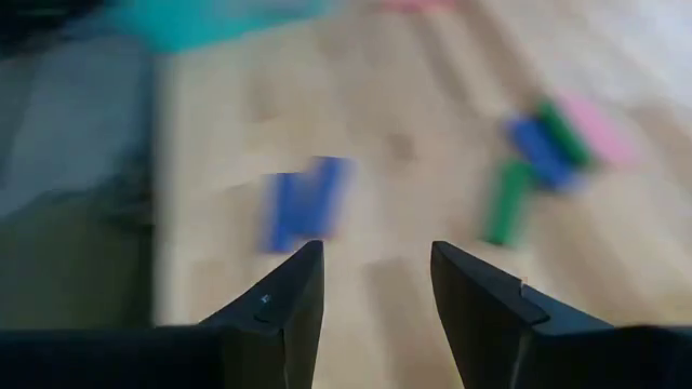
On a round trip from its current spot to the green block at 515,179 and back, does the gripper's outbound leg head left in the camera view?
No
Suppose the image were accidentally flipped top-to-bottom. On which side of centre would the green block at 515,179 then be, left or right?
Right
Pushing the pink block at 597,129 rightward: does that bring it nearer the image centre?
No
